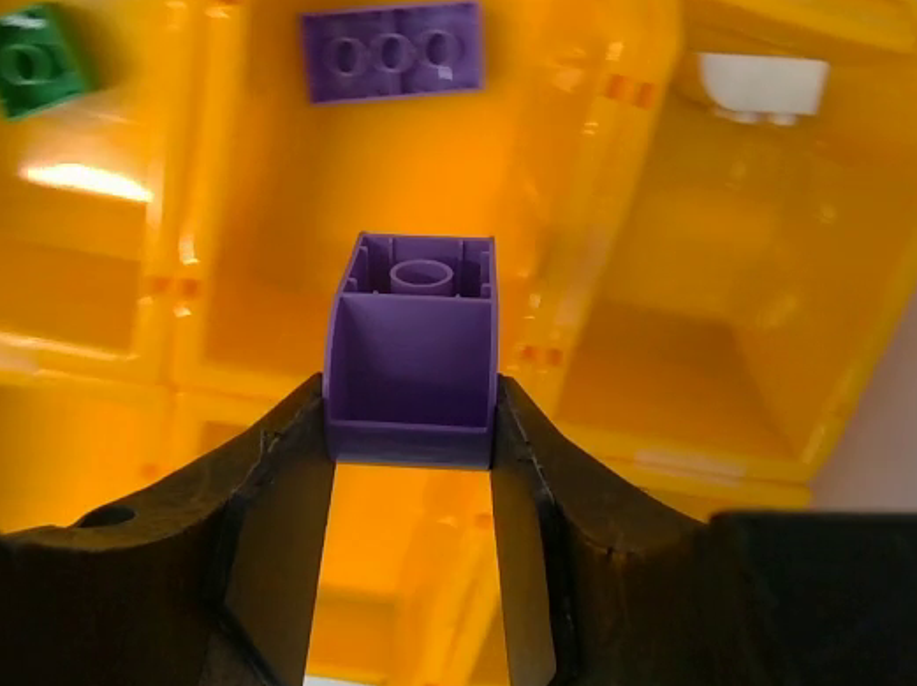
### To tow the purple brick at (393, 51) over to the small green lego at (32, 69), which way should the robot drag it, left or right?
left

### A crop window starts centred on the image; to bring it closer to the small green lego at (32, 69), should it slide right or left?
left

